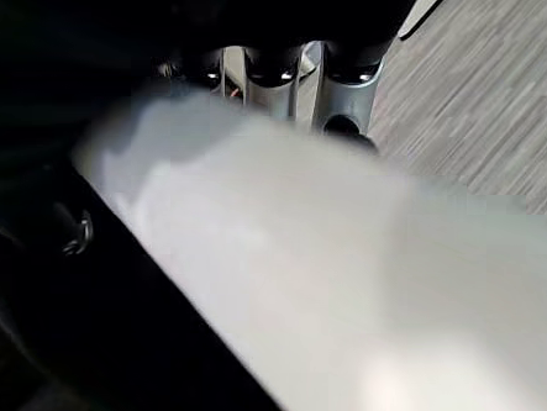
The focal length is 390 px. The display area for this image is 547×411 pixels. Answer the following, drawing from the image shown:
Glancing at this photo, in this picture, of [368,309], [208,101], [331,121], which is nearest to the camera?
[368,309]

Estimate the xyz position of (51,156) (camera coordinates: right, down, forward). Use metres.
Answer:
(-0.044, -0.010, 0.075)

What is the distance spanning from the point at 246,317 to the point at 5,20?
5.2cm

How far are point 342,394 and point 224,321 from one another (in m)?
0.023

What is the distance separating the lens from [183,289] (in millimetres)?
85

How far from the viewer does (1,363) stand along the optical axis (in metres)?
0.096

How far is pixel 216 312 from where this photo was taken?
0.066m

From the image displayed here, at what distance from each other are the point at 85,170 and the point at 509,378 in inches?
3.98

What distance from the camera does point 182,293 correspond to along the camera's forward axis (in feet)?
0.307

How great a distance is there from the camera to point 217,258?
2.33 inches

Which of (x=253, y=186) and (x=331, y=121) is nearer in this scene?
(x=253, y=186)

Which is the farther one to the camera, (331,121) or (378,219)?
(331,121)

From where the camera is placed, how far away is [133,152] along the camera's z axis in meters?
0.087

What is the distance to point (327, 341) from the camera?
55mm

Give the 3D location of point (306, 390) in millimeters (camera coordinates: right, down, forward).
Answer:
(5, 28, 56)

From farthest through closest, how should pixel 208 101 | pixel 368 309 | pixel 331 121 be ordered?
1. pixel 331 121
2. pixel 208 101
3. pixel 368 309

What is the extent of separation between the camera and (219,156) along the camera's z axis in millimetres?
64

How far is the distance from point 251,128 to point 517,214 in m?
0.038

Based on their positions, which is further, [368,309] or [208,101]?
[208,101]

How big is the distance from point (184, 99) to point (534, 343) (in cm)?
7.2

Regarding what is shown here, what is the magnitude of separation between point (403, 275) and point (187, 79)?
0.067 meters

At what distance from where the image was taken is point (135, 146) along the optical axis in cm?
8.3

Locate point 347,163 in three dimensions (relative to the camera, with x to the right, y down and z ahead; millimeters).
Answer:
(10, -6, 58)
